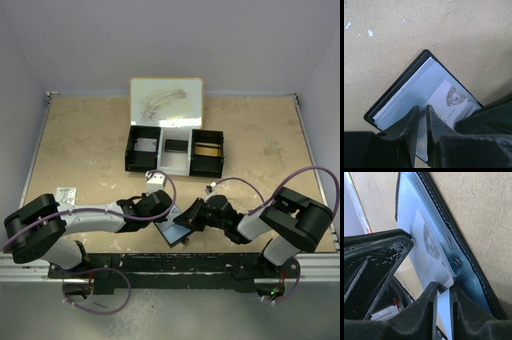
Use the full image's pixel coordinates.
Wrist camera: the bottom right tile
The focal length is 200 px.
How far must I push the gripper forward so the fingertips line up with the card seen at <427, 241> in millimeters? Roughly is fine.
20 millimetres
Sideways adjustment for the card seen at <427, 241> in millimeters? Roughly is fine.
left: 12 millimetres
